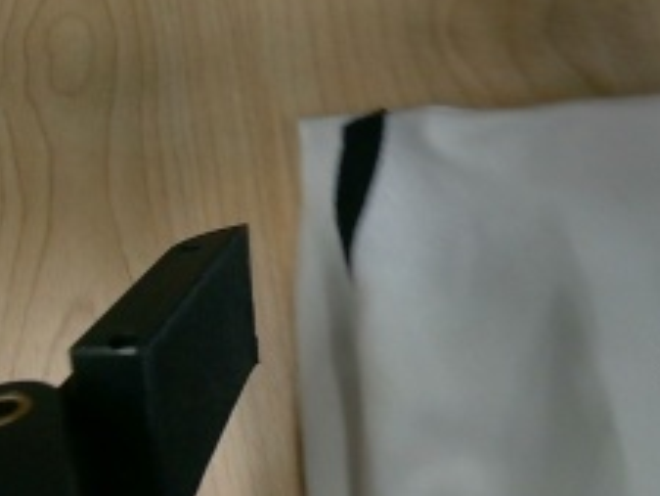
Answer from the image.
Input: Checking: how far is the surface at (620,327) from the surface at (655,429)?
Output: 21 millimetres
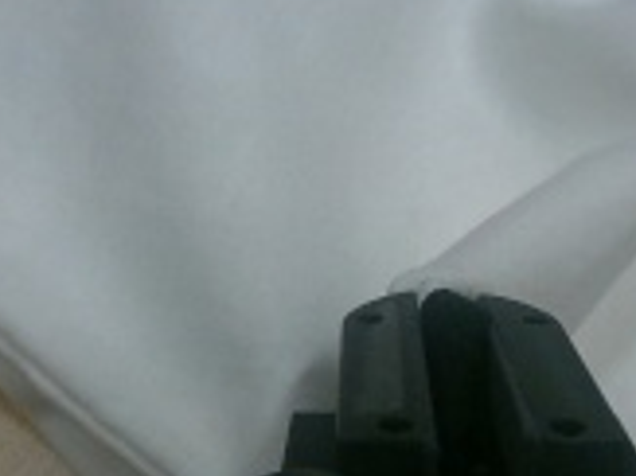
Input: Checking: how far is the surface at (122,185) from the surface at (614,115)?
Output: 88 millimetres
